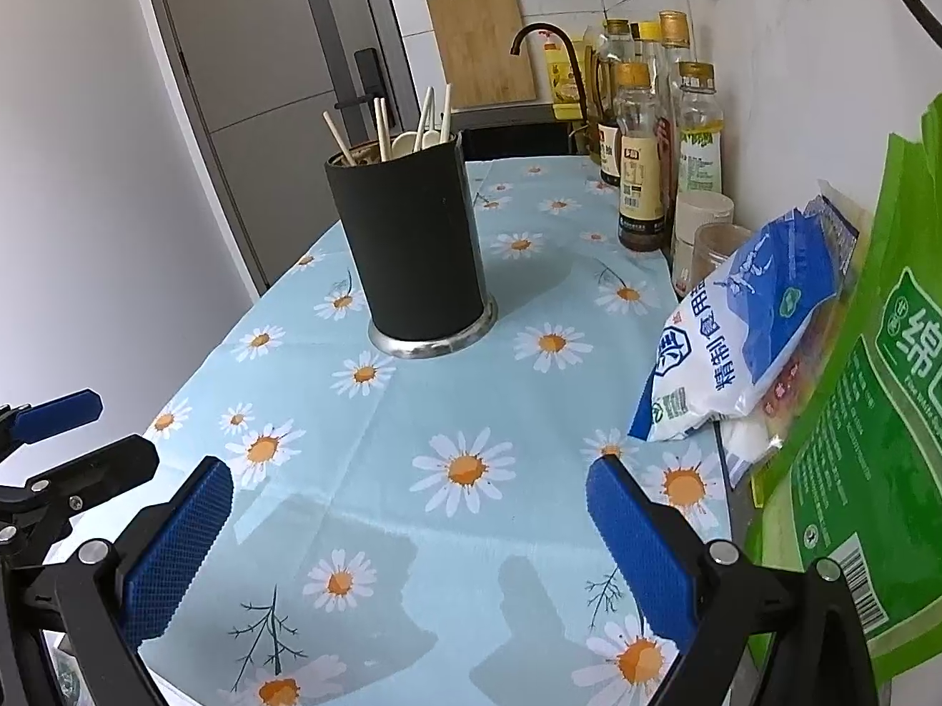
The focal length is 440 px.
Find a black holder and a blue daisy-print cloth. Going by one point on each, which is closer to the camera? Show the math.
Black holder: pixel (405, 212), depth: about 29.9 cm
Blue daisy-print cloth: pixel (409, 599), depth: about 20.2 cm
Depths: 20.2 < 29.9
Answer: blue daisy-print cloth
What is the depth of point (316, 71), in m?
1.24
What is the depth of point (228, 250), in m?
1.80
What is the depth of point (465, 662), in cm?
16.6
